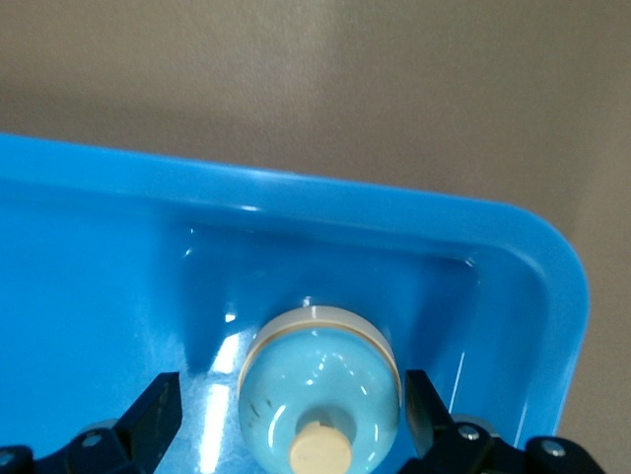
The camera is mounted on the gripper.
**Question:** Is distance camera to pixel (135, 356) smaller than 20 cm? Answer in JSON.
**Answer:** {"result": true}

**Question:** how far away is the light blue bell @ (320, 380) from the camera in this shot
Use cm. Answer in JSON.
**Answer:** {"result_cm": 12.0}

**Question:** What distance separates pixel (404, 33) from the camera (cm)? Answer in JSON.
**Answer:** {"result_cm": 13.7}

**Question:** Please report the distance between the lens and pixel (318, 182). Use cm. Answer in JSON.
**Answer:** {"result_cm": 11.6}

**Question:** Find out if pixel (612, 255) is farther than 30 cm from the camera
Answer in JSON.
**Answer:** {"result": false}

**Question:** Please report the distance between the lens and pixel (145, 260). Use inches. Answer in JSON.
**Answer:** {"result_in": 6.0}

